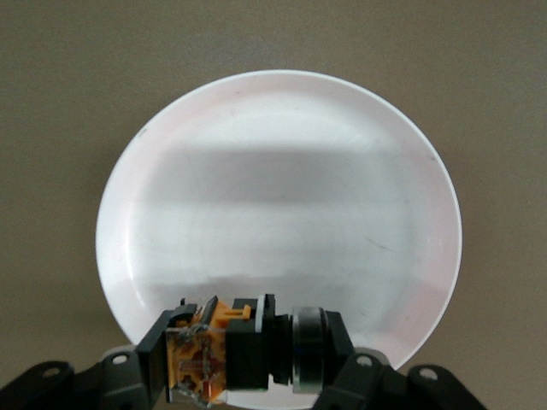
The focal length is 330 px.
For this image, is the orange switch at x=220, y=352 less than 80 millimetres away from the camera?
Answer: No.
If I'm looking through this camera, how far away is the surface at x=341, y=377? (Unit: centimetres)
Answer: 10.3 centimetres.
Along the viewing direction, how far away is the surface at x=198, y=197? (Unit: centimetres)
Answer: 17.6 centimetres.
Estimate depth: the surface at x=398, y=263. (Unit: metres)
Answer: 0.186 metres.
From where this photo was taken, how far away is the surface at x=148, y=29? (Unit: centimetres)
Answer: 15.6 centimetres.
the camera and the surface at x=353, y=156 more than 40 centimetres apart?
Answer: No.
